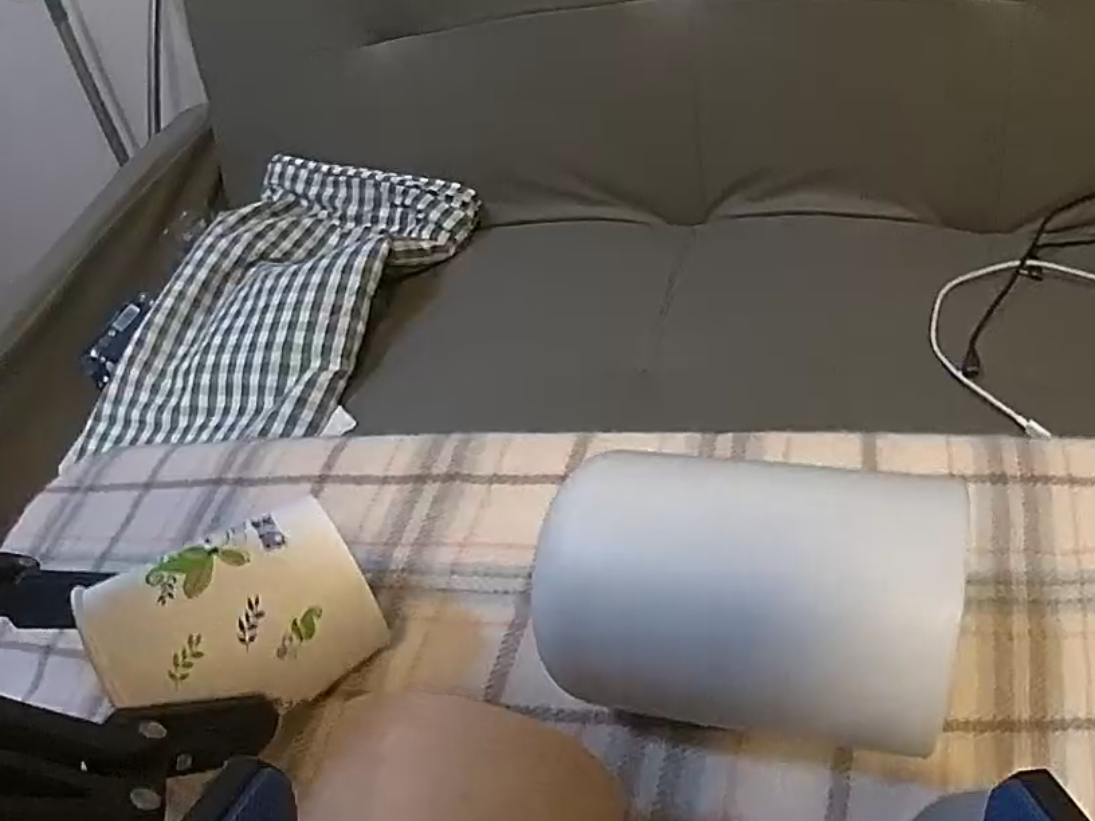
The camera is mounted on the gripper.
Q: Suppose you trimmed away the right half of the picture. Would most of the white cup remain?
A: no
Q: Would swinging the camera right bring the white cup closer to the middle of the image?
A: yes
